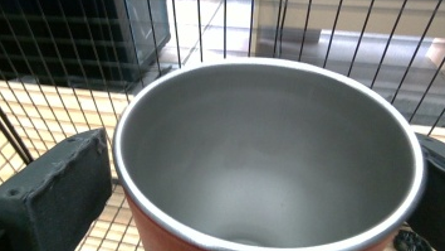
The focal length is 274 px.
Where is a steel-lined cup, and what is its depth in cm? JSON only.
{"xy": [270, 157], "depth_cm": 13.0}
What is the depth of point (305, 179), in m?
0.122
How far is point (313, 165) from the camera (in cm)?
11.9
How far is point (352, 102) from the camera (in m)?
0.099
